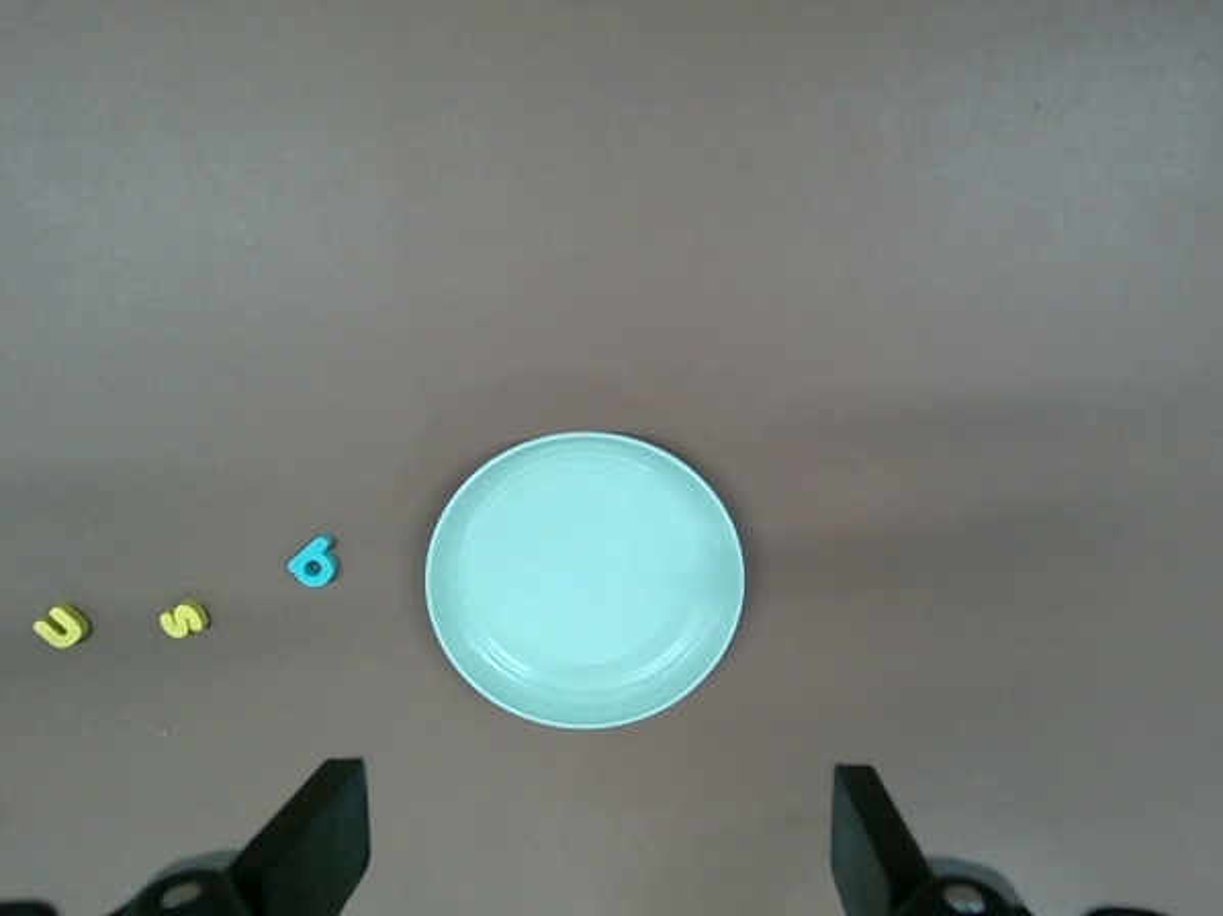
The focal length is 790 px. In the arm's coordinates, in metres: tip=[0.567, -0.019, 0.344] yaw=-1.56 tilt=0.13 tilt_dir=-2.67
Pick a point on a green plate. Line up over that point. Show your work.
Green plate: pixel (585, 577)
Where the gripper would land: (603, 464)
Offset right in the picture: about -0.014 m
Offset up in the picture: about -0.075 m
Picture right, in the arm's axes = (cos(yaw), sin(yaw)) = (cos(-1.56), sin(-1.56)) = (0.011, -1.000)
Picture up, in the arm's axes = (-sin(yaw), cos(yaw)) = (1.000, 0.011)
Move = offset right * picture right + offset up * picture up = -0.014 * (0.011, -1.000) + (-0.075) * (1.000, 0.011) = (-0.075, 0.013) m
Goal = tip + move = (0.567, -0.019) + (-0.075, 0.013) = (0.492, -0.006) m
Length of the move = sqrt((-0.075)^2 + 0.013^2) = 0.076 m
Lined up before the move (within 0.02 m)? 0.076 >= 0.02, so no
